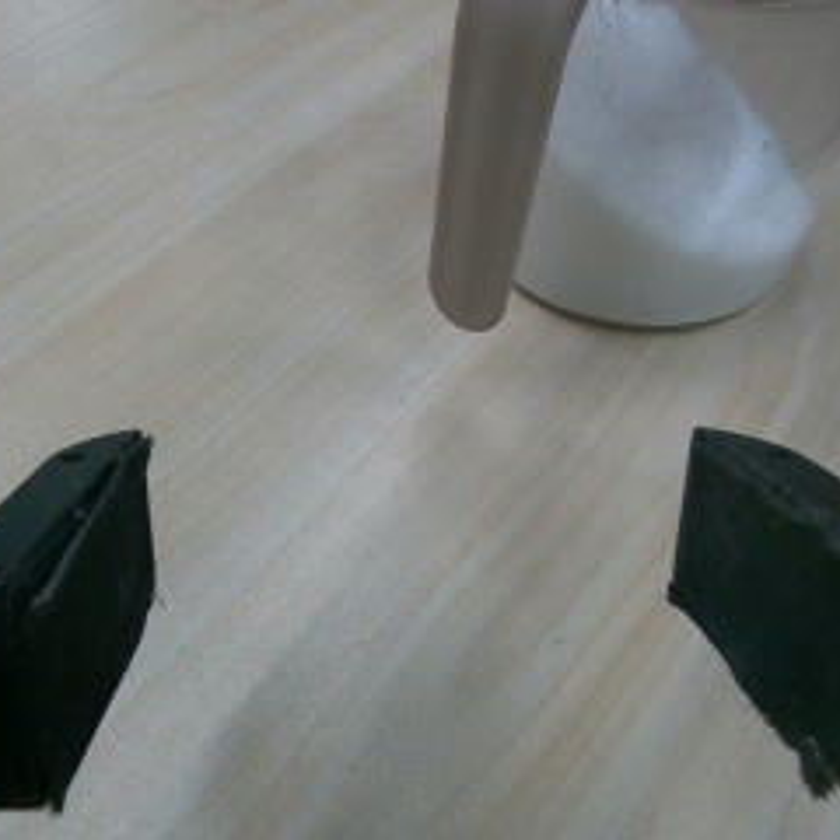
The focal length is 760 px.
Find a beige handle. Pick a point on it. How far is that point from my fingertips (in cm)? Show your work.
Where the fingertips would meet: pixel (422, 470), depth ≈ 11.4 cm
Beige handle: pixel (512, 78), depth ≈ 10.8 cm
Ahead = object depth - fingertip depth = 10.8 - 11.4 = -0.6 cm
Right of the fingertips ≈ 1.2 cm
Down from the fingertips ≈ -5.6 cm
Distance = √(ahead² + right² + down²) = √((-0.6)² + 1.2² + (-5.6)²) = 5.8 cm
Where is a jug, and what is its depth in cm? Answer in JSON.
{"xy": [708, 92], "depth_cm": 13.2}
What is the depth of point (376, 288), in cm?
18.6
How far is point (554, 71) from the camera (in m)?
0.107
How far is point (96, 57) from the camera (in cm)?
25.2
